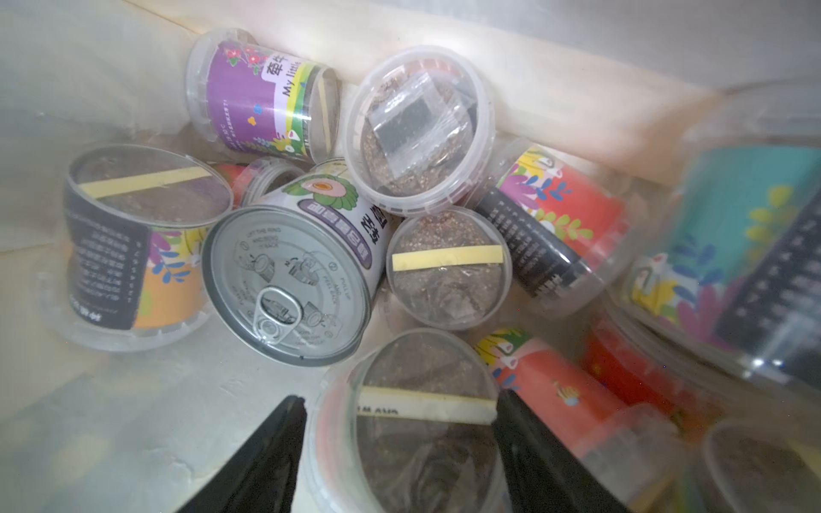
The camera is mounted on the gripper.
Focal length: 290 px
Before I do anything, I need to know how wide the can at (295, 253) is. A rough figure will do.
~9 cm
